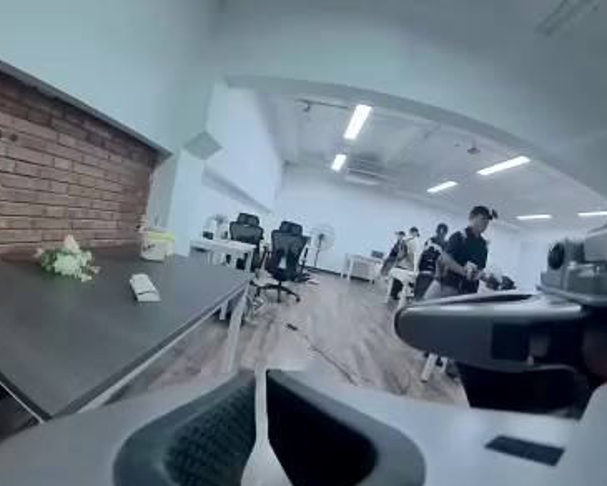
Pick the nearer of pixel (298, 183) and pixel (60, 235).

Pixel (60, 235), it seems.

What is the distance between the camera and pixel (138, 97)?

Estimated at 3.6 feet.

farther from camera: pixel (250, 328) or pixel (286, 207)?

The more distant is pixel (286, 207).

